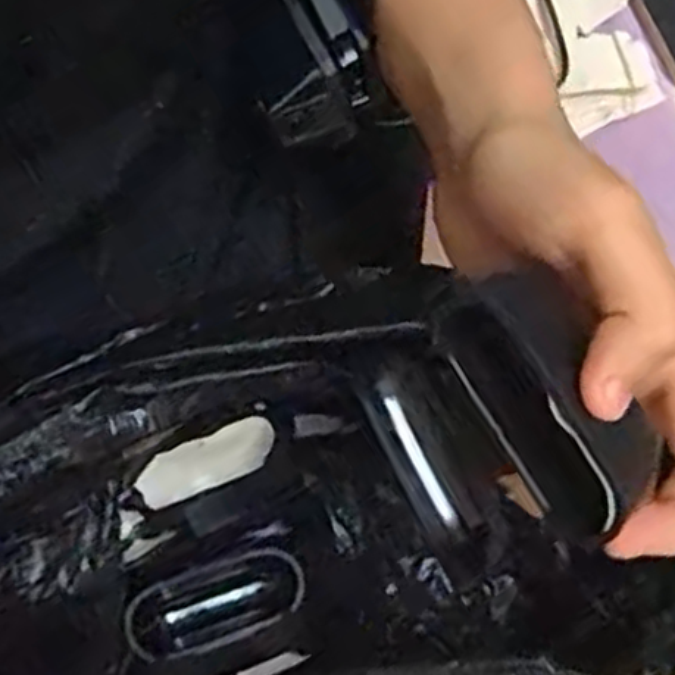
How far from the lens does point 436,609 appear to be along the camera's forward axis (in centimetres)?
37.3

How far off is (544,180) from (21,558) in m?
0.247

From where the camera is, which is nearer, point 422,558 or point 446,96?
point 446,96

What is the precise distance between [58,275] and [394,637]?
19.3 centimetres

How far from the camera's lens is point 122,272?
1.273ft

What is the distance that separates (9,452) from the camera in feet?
1.075

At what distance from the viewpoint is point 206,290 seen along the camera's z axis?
403mm

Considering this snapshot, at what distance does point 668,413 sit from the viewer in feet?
0.770

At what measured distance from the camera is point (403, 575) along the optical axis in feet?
1.244

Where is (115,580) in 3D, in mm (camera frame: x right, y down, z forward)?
(-86, 94, 380)

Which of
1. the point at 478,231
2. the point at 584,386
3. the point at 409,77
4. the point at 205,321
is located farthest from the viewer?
the point at 205,321

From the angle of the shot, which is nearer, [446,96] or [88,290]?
[446,96]

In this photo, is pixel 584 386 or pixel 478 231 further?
pixel 478 231

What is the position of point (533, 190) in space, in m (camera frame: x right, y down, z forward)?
(0.048, -0.036, 0.230)

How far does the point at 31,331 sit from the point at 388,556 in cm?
16.6

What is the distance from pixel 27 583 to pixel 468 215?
22.0 centimetres

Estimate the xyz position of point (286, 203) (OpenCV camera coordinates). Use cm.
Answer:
(-2.2, -5.7, 40.3)

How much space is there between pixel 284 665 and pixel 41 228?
0.195 m

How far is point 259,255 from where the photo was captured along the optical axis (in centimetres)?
40.6

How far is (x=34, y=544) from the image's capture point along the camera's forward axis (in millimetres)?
365

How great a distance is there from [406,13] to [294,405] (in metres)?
0.159

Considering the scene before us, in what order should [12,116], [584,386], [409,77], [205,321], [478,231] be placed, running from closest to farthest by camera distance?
[584,386], [478,231], [409,77], [12,116], [205,321]

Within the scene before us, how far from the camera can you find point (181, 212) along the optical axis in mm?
393
